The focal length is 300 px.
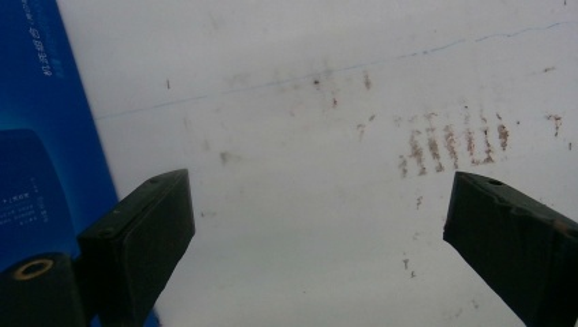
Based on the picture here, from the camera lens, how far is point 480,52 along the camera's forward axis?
182 millimetres

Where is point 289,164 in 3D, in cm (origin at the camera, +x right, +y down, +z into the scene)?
(0.0, 0.0, 19.5)

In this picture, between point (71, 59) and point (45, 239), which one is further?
point (71, 59)

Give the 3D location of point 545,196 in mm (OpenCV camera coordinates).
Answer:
(171, 22, 195)

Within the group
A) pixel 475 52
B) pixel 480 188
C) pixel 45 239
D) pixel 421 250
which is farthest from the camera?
pixel 421 250

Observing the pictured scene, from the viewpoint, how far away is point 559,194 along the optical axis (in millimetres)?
195

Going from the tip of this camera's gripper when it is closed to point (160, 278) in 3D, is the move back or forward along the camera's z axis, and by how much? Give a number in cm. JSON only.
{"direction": "back", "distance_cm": 3.7}

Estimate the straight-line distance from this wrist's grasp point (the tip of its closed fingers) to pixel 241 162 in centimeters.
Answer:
9.2

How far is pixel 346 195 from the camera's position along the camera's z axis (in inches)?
7.79

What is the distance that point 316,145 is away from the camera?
0.193m

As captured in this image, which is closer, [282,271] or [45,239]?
[45,239]

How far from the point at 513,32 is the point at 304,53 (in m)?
0.128

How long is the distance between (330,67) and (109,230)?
0.158m

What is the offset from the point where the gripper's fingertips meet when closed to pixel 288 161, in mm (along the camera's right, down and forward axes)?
(-10, -9, 81)

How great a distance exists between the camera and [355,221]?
201 millimetres

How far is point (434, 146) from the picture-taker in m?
0.191

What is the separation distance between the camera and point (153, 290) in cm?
7.2

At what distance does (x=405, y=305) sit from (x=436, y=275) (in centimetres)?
3.1

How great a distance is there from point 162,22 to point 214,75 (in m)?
0.045

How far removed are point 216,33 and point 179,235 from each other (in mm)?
141

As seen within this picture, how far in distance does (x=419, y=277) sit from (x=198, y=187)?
0.165 metres

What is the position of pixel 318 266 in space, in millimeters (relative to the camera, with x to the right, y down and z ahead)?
(20, 71, 206)

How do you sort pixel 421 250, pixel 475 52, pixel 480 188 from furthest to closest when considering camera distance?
pixel 421 250 > pixel 475 52 > pixel 480 188

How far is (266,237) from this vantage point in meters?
0.204

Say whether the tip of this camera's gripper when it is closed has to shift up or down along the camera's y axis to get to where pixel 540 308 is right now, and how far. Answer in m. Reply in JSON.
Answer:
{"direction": "down", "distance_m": 0.023}

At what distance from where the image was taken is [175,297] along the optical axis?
21.2 cm
